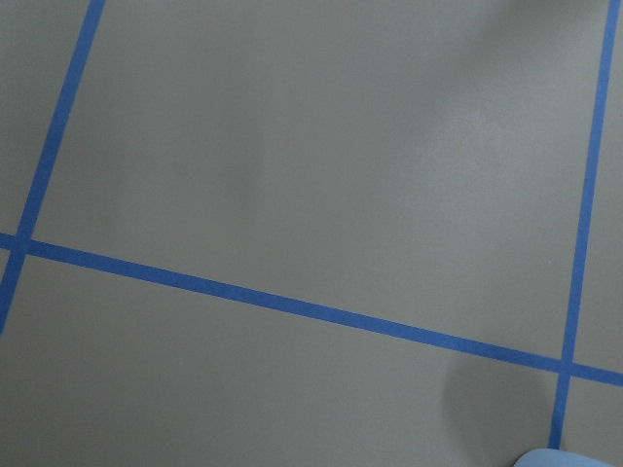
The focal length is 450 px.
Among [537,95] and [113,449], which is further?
[537,95]

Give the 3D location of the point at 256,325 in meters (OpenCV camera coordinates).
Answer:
(-0.039, 0.062, 0.315)

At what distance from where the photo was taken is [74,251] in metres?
0.303

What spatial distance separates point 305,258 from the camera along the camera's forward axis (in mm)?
324

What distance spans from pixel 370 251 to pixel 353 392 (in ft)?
0.330

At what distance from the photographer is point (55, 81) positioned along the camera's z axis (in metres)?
0.312

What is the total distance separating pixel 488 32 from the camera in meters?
0.361

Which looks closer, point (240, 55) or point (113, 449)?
point (113, 449)

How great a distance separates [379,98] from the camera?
0.343 m

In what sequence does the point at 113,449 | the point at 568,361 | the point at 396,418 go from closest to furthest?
the point at 113,449 → the point at 396,418 → the point at 568,361

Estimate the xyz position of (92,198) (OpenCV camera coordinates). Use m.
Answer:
(-0.149, -0.025, 0.308)

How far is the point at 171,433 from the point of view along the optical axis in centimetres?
30.0

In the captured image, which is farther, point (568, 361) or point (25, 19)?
point (568, 361)

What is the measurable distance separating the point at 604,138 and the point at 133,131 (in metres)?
0.365

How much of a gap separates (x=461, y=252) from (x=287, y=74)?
18.6cm

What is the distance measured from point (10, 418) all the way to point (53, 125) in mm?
195

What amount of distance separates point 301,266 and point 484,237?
14.1 cm

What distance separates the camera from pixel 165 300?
0.308 metres

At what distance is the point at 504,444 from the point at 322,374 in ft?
0.476

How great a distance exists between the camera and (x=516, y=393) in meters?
0.335

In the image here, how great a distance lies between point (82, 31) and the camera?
318 mm

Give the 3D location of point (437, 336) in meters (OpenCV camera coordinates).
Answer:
(0.092, 0.073, 0.331)

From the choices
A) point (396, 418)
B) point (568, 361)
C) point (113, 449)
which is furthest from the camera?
point (568, 361)
